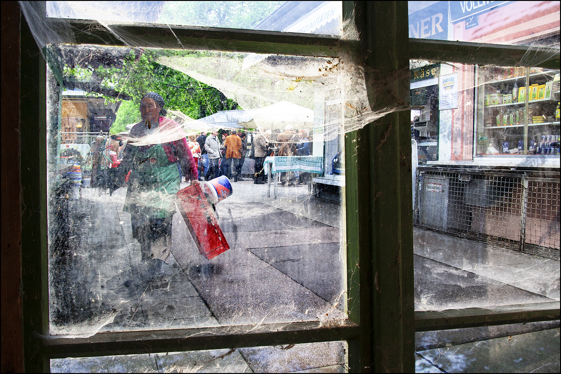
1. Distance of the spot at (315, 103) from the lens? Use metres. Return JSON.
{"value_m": 3.42}
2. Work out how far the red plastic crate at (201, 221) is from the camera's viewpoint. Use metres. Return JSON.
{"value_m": 3.42}
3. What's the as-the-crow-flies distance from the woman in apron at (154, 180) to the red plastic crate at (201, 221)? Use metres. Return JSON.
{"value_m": 0.53}
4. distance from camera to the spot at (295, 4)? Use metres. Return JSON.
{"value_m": 3.20}
